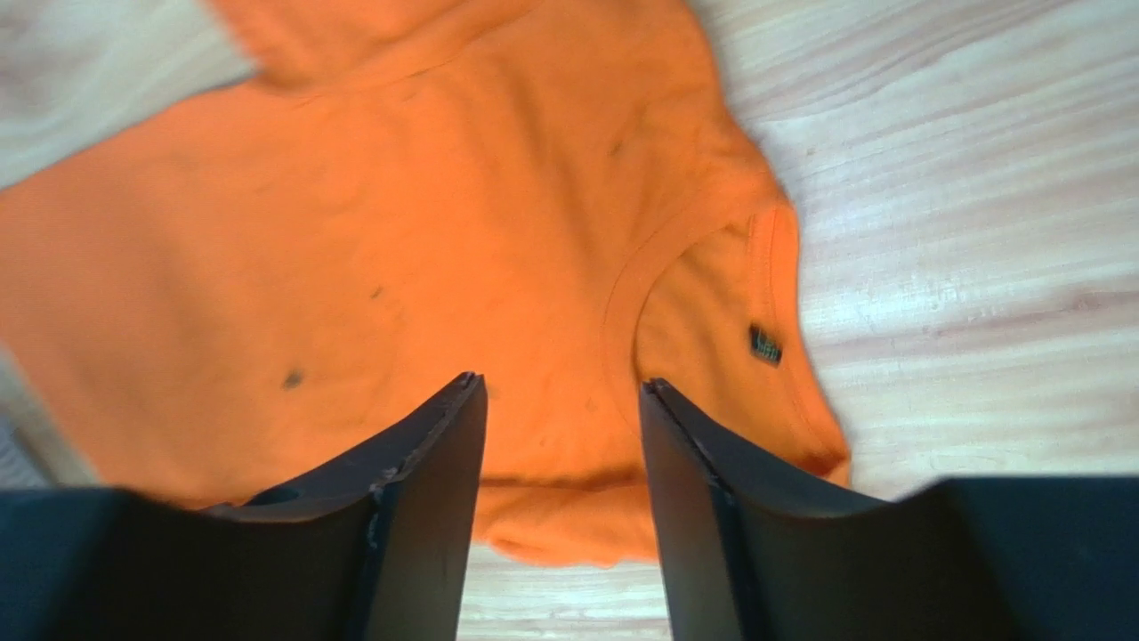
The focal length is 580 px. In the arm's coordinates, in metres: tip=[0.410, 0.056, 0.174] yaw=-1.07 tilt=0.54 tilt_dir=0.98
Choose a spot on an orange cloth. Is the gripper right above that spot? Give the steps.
Orange cloth: at (476, 197)
Where the gripper would land: (644, 235)
Error right in the image ~ -0.088 m
Error up in the image ~ 0.015 m
Image right, in the arm's axes = (cos(yaw), sin(yaw)) = (cos(-1.07), sin(-1.07)) = (0.480, -0.877)
Image up, in the arm's axes = (-sin(yaw), cos(yaw)) = (0.877, 0.480)
Move = error right * image right + error up * image up = -0.088 * (0.480, -0.877) + 0.015 * (0.877, 0.480) = (-0.029, 0.084) m
Target = tip + move = (0.410, 0.056) + (-0.029, 0.084) = (0.381, 0.140) m
Length of the move = sqrt((-0.029)**2 + 0.084**2) = 0.089 m
Lined up (within 0.02 m)? 0.089 >= 0.02, so no
